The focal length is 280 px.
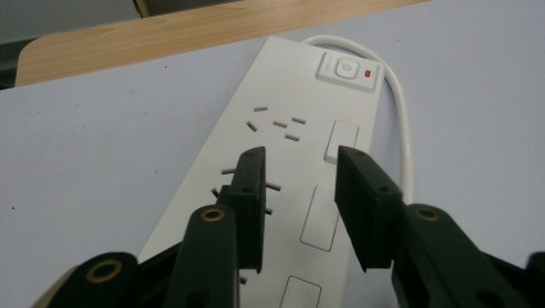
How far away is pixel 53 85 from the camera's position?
7.92 inches

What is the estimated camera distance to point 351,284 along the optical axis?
0.137 m

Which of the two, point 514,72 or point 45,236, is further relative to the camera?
point 514,72

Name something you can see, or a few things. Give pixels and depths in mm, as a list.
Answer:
- switch [346,71]: 179 mm

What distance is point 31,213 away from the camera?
0.151 metres

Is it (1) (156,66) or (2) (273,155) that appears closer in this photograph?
(2) (273,155)

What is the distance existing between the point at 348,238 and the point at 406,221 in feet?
0.196

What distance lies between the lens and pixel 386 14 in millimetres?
263

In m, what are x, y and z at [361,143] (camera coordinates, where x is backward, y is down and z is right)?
(-0.153, -0.006, 0.049)

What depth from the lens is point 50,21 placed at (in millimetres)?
1071

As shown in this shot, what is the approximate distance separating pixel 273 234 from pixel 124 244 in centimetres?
8.0

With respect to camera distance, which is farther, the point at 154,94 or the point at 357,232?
the point at 154,94

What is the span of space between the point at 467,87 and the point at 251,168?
209 millimetres

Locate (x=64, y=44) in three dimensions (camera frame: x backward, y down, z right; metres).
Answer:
(-0.260, -0.103, -0.195)

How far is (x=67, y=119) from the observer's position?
18.5 centimetres

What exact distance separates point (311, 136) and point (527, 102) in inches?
7.08

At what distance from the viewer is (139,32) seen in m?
0.273

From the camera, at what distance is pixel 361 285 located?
13.7cm
